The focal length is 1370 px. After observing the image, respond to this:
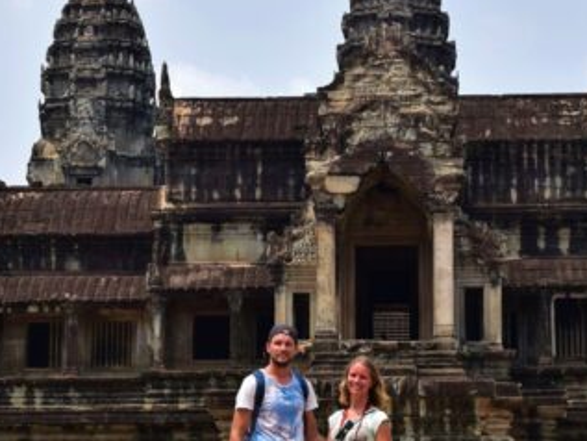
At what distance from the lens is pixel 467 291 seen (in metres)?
33.9

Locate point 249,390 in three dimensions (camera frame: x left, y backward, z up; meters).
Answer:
(0.28, -8.74, -1.08)

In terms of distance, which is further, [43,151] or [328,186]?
[43,151]

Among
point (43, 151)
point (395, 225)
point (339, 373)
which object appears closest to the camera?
point (339, 373)

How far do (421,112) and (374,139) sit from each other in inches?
58.1

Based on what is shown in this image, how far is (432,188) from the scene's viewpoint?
106ft

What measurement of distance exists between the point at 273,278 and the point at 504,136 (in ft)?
28.1

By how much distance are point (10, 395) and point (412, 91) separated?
1378 cm

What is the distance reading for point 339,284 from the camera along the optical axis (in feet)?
114

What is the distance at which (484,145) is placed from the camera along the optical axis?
38192 mm

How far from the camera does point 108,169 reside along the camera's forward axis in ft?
209

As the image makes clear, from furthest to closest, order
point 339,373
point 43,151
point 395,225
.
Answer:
point 43,151 > point 395,225 > point 339,373

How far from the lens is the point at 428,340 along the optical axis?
31968 millimetres

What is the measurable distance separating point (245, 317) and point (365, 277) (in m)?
3.58

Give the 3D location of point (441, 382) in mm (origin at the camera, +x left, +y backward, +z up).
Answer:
(-2916, -26862, -3192)

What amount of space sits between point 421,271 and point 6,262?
1253 centimetres

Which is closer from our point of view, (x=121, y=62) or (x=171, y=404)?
(x=171, y=404)

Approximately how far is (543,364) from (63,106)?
116 feet

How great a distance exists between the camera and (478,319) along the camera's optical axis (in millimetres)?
34350

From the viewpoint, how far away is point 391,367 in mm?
29365

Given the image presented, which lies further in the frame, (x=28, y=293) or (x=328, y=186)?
(x=28, y=293)

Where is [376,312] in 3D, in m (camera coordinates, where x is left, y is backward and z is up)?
(-2.24, -36.84, -2.46)

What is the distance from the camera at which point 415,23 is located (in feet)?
196
